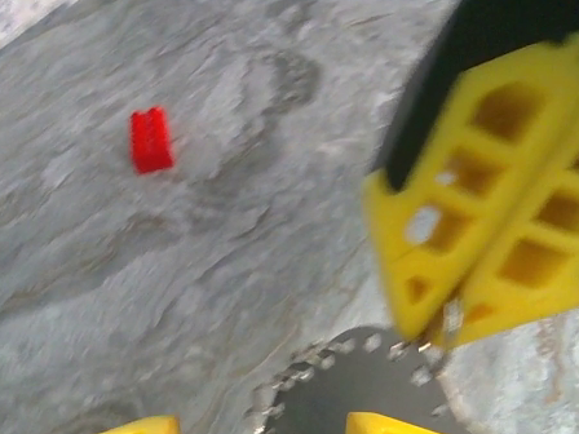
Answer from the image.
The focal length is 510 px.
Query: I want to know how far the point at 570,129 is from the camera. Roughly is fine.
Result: 0.09 m.
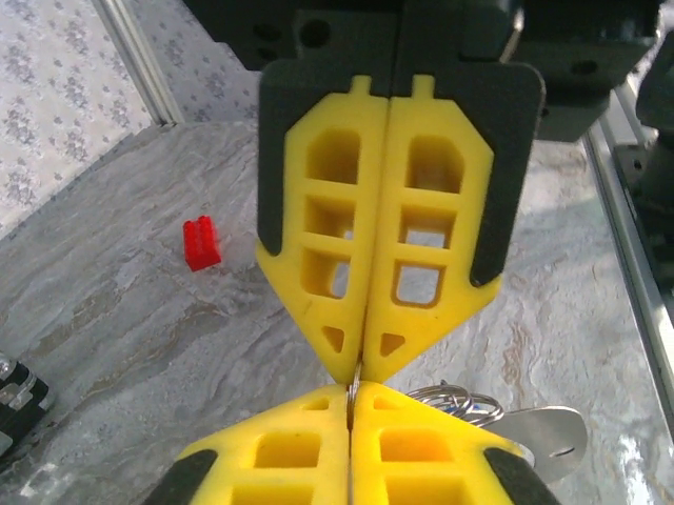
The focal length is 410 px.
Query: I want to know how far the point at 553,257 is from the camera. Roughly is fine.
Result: 0.35 m.
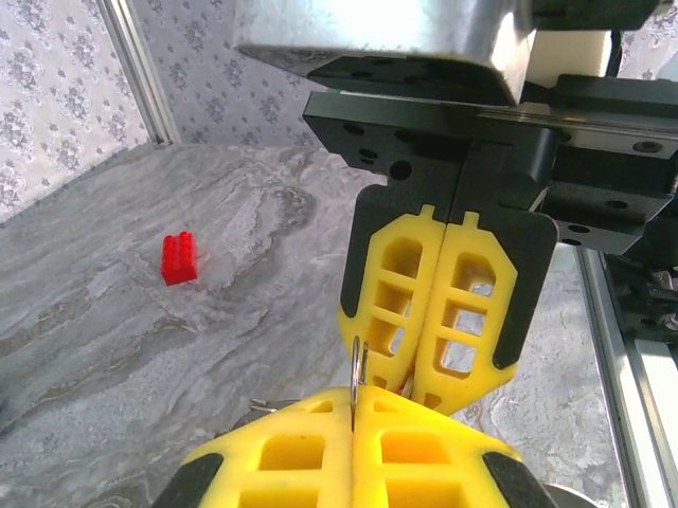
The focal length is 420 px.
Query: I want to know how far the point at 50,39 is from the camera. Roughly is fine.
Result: 0.62 m.
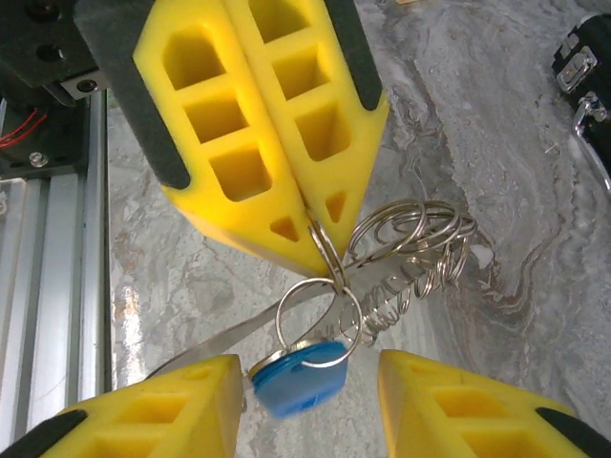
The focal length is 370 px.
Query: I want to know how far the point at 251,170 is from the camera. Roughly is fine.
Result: 0.08 m.
